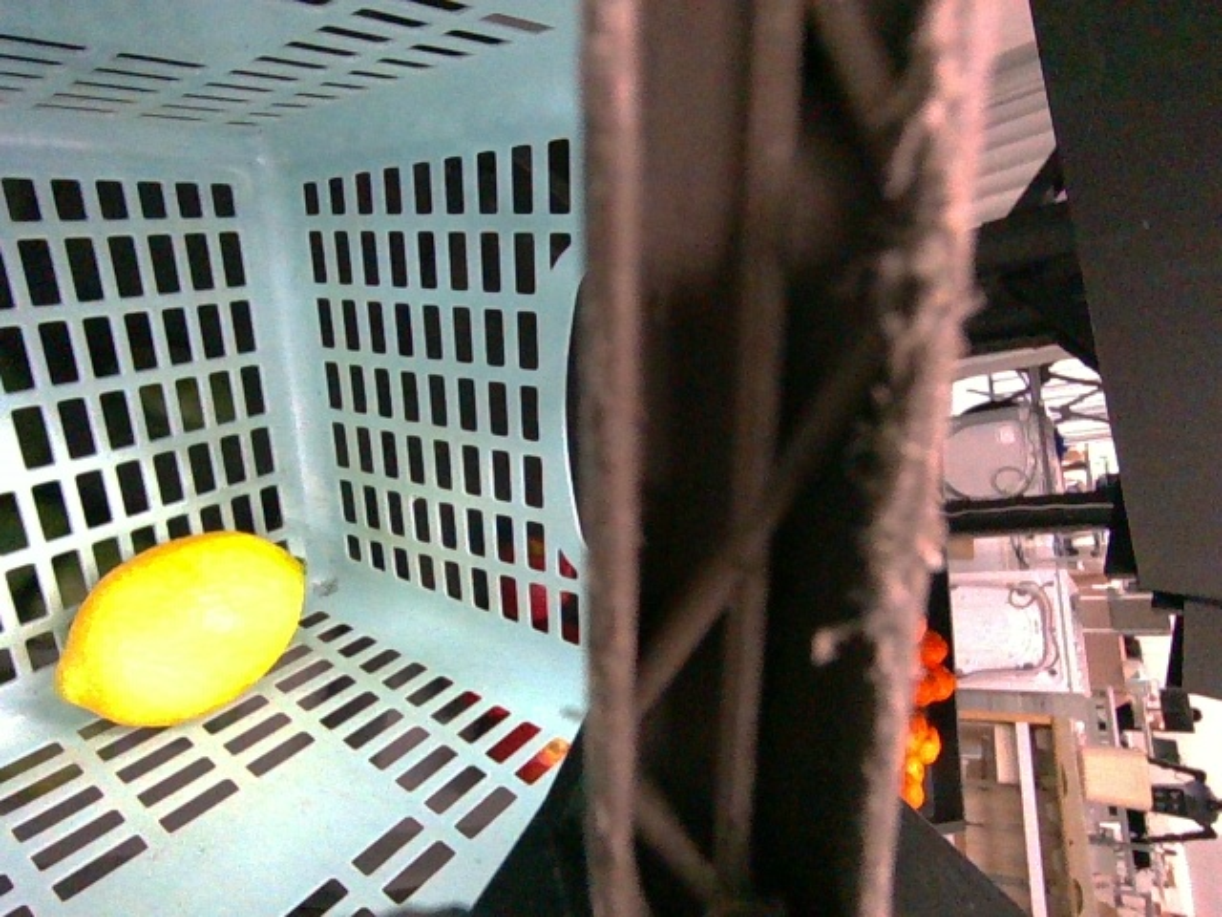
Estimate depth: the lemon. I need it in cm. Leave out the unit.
26.4
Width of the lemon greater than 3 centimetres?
Yep.
